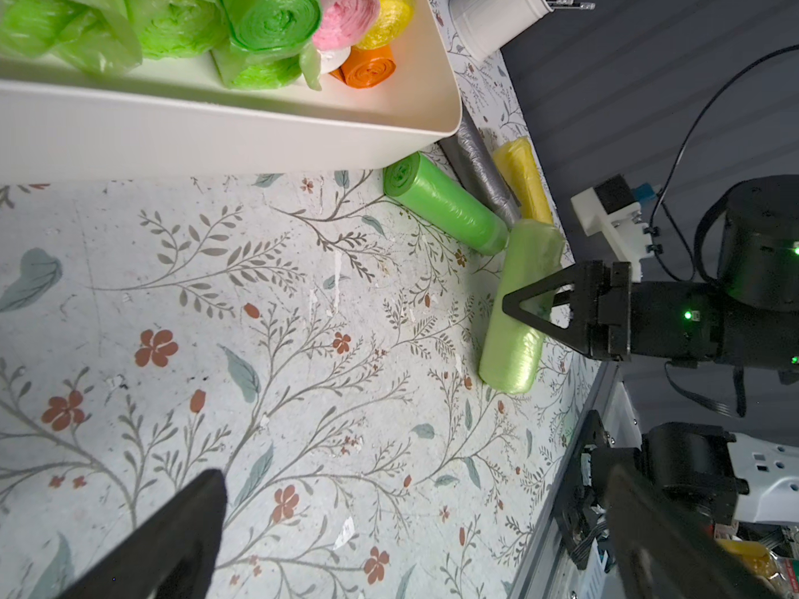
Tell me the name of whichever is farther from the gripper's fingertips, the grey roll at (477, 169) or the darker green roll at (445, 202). the grey roll
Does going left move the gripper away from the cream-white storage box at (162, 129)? no
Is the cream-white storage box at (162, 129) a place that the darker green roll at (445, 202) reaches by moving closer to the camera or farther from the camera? closer
